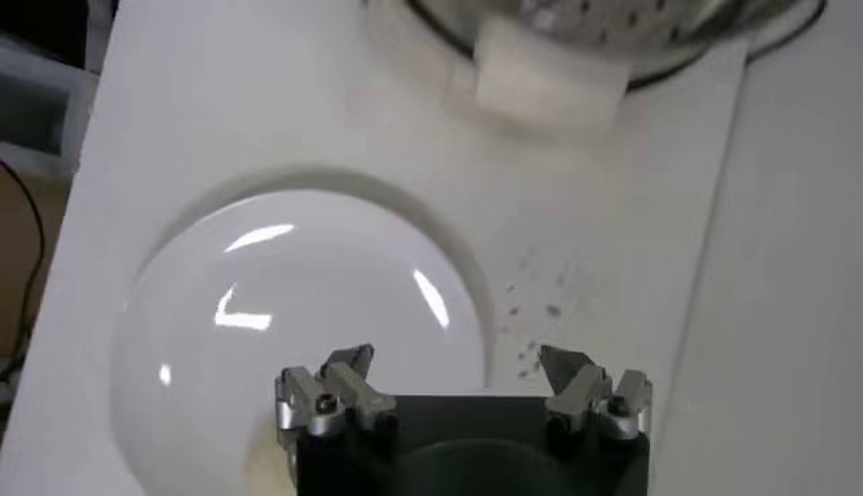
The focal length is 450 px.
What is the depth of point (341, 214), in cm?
38.7
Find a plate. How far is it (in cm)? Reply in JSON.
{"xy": [297, 310], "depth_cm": 39.8}
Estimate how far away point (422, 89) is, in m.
0.419
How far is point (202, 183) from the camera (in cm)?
38.6
